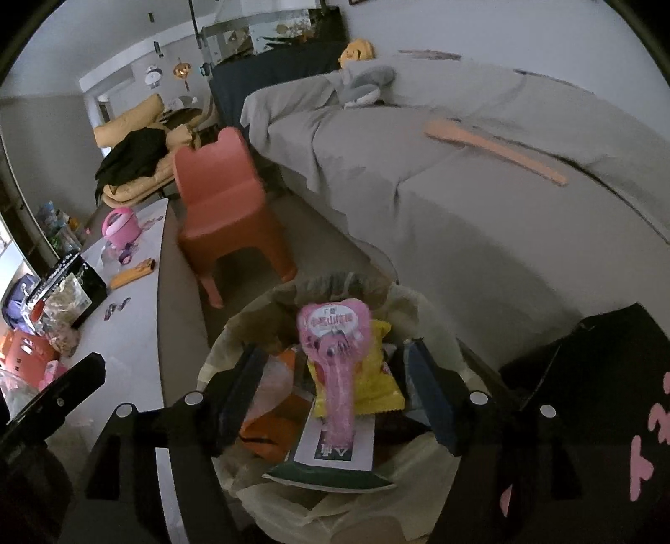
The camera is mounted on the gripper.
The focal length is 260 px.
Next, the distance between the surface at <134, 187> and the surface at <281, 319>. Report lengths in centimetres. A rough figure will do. approx. 157cm
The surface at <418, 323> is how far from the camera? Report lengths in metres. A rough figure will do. approx. 0.20m
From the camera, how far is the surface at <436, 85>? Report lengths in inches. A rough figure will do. approx. 32in
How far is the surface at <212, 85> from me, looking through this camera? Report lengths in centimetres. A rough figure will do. approx. 113cm
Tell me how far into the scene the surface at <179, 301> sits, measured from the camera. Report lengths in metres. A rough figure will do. approx. 0.55m
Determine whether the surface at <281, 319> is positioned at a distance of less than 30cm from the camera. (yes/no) yes
